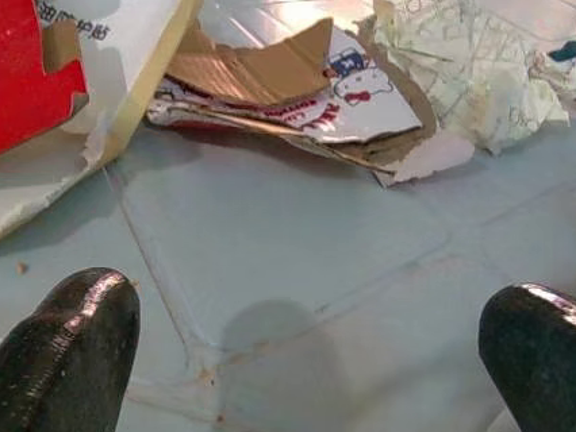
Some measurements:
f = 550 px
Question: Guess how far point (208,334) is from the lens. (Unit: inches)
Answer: 5.9 in

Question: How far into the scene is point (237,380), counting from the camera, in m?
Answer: 0.140 m

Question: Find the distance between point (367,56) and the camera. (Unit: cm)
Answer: 26.5 cm

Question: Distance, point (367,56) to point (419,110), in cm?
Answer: 4.1 cm

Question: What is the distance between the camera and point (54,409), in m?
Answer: 0.065 m

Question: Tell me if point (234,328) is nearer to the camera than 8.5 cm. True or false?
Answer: false

